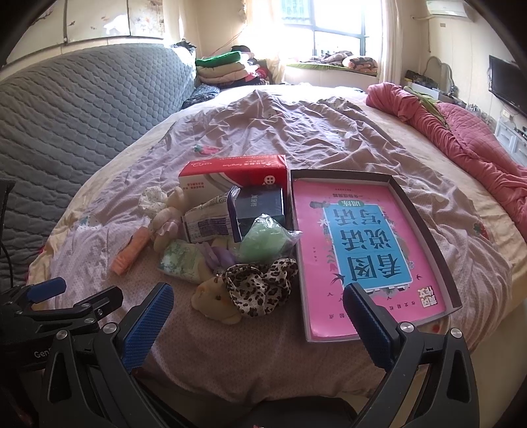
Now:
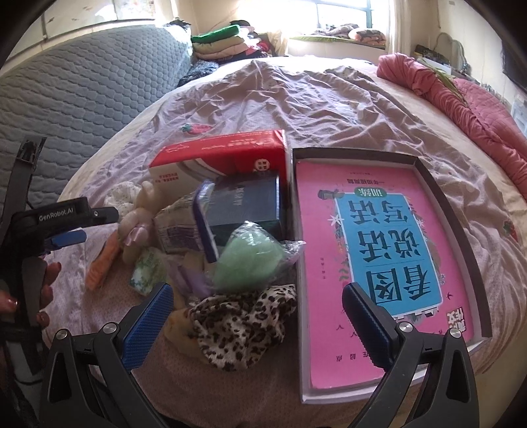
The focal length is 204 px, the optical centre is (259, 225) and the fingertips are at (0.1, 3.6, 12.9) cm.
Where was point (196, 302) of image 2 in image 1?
[225, 269]
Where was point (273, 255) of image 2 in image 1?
[282, 236]
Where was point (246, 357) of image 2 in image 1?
[265, 304]
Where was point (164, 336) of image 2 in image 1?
[191, 305]
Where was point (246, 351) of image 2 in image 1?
[265, 299]
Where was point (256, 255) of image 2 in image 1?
[271, 234]
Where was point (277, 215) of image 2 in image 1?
[283, 212]
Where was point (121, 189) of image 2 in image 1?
[153, 191]
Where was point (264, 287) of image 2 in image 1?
[274, 260]
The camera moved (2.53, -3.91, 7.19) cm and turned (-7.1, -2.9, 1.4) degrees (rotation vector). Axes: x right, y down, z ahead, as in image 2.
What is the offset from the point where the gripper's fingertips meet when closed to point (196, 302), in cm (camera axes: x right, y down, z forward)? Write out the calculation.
Match in image 1: (225, 269)
Lens distortion: too large to triangulate
Depth by eye ≈ 16.0 cm
Right of the camera ≈ -5.5 cm
Down from the camera ≈ 6.6 cm
From the fingertips = (right, down, depth) − fingertips = (-5.5, 6.6, 16.0) − (0.1, 3.6, 12.9) = (-5.6, 3.0, 3.1) cm
Between the fingers? no
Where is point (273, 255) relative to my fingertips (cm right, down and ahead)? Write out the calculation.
Match in image 1: (282, 236)
Lens distortion: small
Without the rotation = (282, 236) rotated by (7.1, 2.9, -1.4) degrees = (293, 210)
Disparity in y = 210 − 255 = -45 px
Pixels from centre = 210 − 225 = -15 px
Depth = (focal length × move down − pixels from centre × move ahead) ÷ disparity = (204 × (-3.91) − (-15) × 7.19) ÷ (-45) = (-797.64 − (-107.85)) ÷ (-45) = -689.79 ÷ (-45) = 15.3 cm
Right of the camera = (x − centre x) × depth ÷ focal length = (273 − 259) × 15.3 ÷ 204 = 1.1 cm
Down from the camera = (y − centre y) × depth ÷ focal length = (255 − 225) × 15.3 ÷ 204 = 2.2 cm
From the fingertips = (right, down, depth) − fingertips = (1.1, 2.2, 15.3) − (0.1, 3.6, 12.9) = (1.0, -1.4, 2.4) cm
Between the fingers? no
